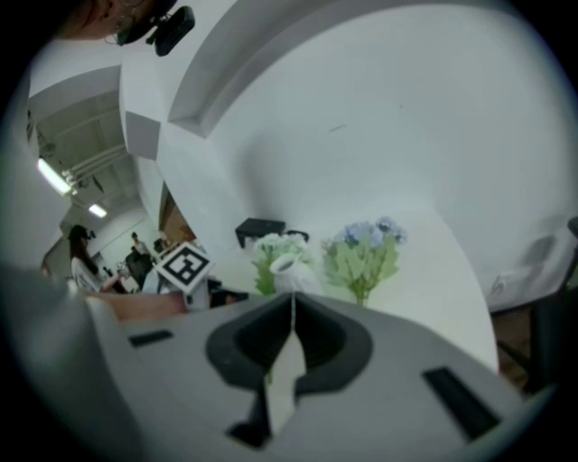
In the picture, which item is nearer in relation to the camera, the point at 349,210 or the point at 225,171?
the point at 349,210

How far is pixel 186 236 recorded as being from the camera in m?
1.024

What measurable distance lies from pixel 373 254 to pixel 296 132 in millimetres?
405

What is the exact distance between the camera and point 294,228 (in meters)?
0.575

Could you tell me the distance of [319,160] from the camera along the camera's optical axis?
393mm

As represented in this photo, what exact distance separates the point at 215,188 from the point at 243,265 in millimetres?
421

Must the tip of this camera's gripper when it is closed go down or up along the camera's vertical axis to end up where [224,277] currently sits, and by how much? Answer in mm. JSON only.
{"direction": "down", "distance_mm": 119}

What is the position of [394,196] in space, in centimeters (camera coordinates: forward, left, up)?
(33.1, -30.0, 9.2)

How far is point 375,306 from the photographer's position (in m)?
0.172

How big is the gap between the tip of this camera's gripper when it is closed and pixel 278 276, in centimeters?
5.3

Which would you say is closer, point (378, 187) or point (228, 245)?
point (378, 187)

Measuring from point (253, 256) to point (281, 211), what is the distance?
0.223 meters

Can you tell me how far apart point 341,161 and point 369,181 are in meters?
0.100

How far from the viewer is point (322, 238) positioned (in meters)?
0.416

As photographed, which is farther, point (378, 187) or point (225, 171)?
point (225, 171)

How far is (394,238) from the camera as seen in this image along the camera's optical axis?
0.178m

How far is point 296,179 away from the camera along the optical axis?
46.7cm

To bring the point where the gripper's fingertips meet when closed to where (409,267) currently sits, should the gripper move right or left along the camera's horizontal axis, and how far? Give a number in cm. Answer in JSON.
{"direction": "right", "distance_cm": 22.1}

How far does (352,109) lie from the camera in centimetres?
27.0

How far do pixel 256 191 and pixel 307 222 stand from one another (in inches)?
10.66

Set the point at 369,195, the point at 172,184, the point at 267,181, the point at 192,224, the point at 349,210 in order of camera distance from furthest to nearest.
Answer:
the point at 192,224
the point at 172,184
the point at 267,181
the point at 349,210
the point at 369,195

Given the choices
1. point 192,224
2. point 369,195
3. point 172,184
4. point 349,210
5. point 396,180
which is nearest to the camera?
point 396,180

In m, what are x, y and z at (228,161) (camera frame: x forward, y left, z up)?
(0.584, 0.295, 0.323)

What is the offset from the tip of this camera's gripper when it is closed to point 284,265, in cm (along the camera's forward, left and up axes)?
(6.6, 0.0, 0.5)

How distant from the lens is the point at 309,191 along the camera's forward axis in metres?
0.468

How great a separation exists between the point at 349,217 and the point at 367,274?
284 mm

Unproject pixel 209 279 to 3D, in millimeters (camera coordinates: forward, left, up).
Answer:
(163, 109, -69)
